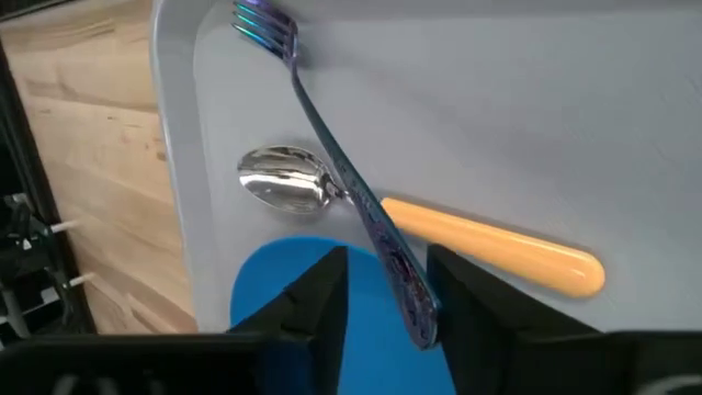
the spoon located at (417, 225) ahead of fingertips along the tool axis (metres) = 0.061
